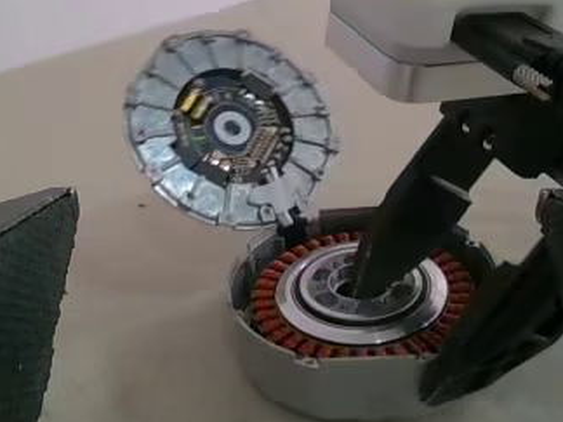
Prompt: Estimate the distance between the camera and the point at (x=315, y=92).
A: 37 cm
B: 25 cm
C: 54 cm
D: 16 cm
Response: B

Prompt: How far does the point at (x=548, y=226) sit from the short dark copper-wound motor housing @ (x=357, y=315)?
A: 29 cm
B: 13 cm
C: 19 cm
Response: B

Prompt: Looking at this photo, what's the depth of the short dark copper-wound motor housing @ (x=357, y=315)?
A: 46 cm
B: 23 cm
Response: B

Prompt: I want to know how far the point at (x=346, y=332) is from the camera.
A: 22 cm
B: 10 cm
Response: A

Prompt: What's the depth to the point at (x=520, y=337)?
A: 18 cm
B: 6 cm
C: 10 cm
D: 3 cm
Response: A

